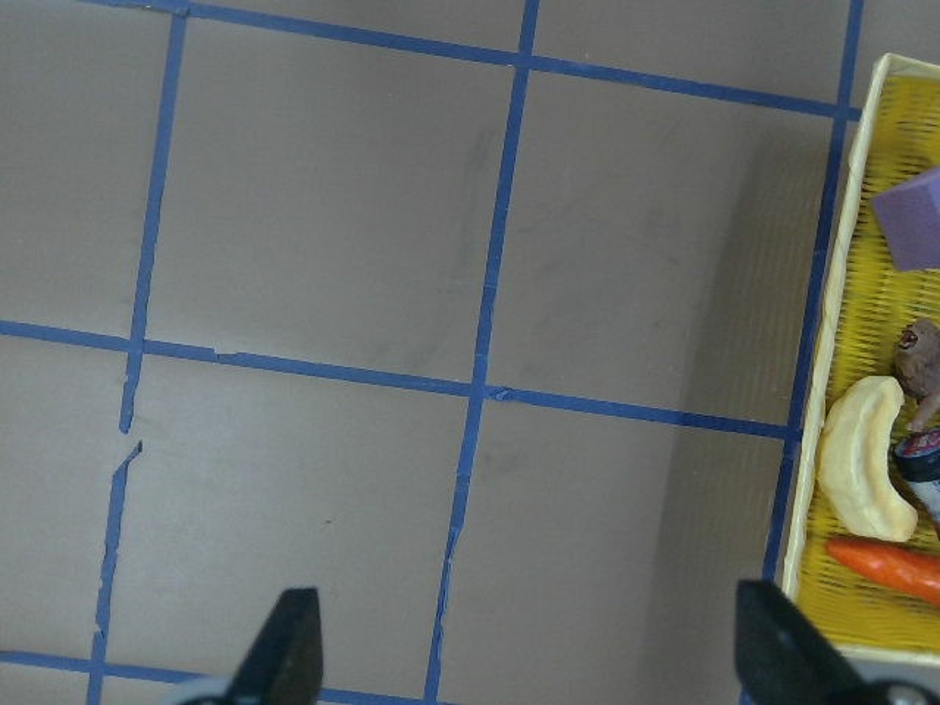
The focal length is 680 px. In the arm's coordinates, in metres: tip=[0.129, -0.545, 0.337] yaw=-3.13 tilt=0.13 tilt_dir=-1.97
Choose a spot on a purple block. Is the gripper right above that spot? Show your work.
Purple block: pixel (908, 206)
Spot straight below the gripper: (470, 441)
Offset right in the picture ~ 0.292 m
Offset up in the picture ~ 0.156 m
Picture right, in the arm's axes = (cos(yaw), sin(yaw)) = (cos(-3.13), sin(-3.13)) = (-1.000, -0.012)
Picture up, in the arm's axes = (-sin(yaw), cos(yaw)) = (0.012, -1.000)
Move = offset right * picture right + offset up * picture up = 0.292 * (-1.000, -0.012) + 0.156 * (0.012, -1.000) = (-0.290, -0.160) m
Target = tip + move = (0.129, -0.545) + (-0.290, -0.160) = (-0.161, -0.705) m
Length of the move = sqrt((-0.290)**2 + (-0.160)**2) = 0.331 m
Lined up (within 0.02 m)? 0.331 >= 0.02, so no
